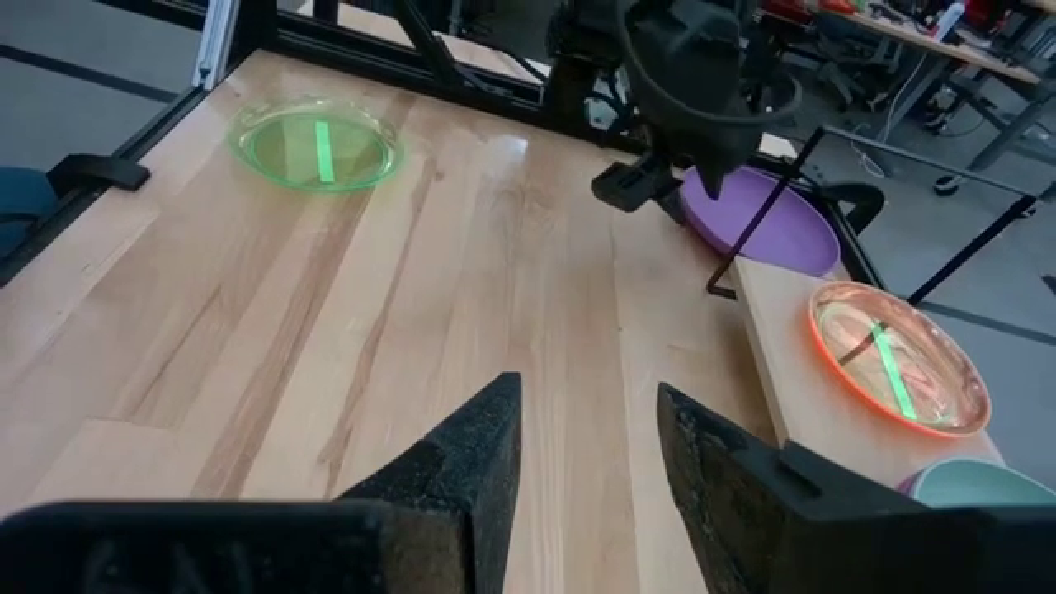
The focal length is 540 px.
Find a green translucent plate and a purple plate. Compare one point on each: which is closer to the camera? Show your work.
Green translucent plate: at (314, 142), depth ≈ 51.4 cm
Purple plate: at (794, 241), depth ≈ 61.7 cm
Comparison: 51.4 < 61.7
Closer: green translucent plate
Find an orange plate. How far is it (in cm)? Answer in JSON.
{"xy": [903, 365], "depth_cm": 43.7}
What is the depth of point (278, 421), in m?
0.32
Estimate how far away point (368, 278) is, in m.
0.42
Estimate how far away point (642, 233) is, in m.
0.56
